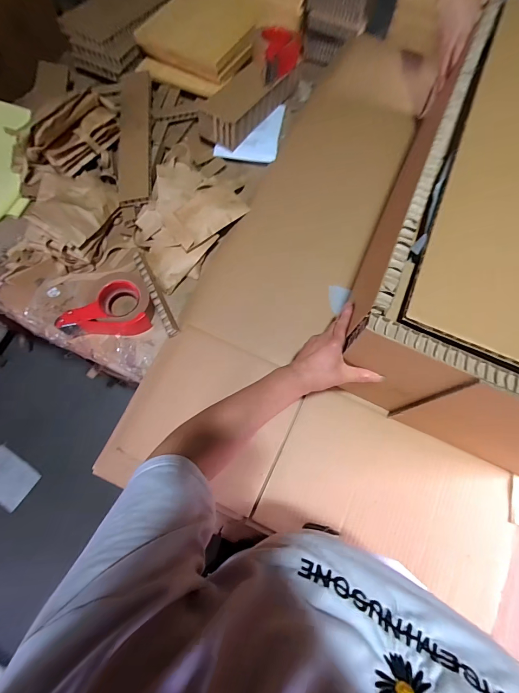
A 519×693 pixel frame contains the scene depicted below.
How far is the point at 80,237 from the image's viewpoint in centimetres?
69.5

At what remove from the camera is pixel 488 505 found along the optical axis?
56.6 centimetres

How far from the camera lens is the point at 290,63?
86.0cm

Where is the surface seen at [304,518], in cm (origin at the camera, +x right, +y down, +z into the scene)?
(7.7, 29.0, 56.2)

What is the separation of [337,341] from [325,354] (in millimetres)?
28

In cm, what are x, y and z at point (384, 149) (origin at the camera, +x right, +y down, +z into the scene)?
(32.2, -50.7, 85.8)

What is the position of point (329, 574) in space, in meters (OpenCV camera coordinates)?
(0.054, 0.176, 0.257)

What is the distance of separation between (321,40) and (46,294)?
1.729m

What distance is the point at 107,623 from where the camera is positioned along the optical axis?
171 millimetres

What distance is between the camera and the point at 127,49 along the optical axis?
0.919 m

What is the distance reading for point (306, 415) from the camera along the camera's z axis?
604 millimetres

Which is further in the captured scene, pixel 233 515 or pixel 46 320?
pixel 46 320

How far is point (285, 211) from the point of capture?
0.820m

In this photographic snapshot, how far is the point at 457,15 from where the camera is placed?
0.679m

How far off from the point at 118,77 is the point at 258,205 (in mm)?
588

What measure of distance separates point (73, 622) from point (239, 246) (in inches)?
28.46

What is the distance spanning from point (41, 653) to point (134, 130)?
3.117ft

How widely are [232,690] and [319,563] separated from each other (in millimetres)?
114

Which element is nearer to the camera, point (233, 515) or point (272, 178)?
point (233, 515)

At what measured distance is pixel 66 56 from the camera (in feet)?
3.297

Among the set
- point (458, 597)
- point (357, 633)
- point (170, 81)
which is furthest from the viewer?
point (170, 81)

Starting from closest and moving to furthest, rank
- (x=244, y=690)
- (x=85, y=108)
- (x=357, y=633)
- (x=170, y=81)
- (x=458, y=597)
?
(x=244, y=690) < (x=357, y=633) < (x=458, y=597) < (x=85, y=108) < (x=170, y=81)

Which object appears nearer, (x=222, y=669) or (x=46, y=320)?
(x=222, y=669)
